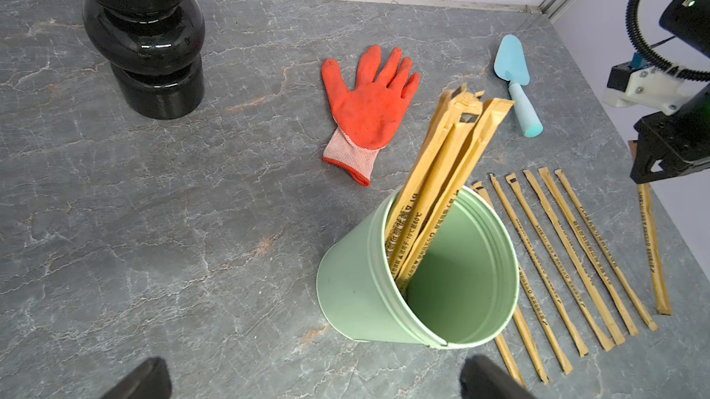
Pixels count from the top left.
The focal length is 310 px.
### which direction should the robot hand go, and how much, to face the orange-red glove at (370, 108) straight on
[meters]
0.084 m right, 0.005 m up

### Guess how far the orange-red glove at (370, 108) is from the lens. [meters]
approximately 0.421 m

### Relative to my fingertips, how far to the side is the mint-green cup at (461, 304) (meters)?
0.121 m right

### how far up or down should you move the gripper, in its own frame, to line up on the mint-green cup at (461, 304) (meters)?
0.090 m down

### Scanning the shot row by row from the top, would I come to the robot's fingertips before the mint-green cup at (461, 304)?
no

